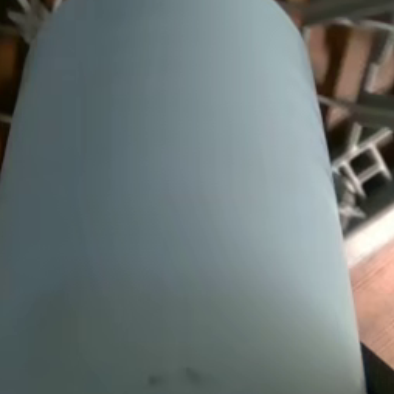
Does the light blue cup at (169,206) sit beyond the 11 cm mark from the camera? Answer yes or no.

No.

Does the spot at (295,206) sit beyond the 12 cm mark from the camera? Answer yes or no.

No.

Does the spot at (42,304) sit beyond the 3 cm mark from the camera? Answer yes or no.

Yes.

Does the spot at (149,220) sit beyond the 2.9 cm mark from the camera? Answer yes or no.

Yes.

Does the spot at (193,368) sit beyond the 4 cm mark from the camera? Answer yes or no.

Yes.

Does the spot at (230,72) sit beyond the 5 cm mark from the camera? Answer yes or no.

Yes.

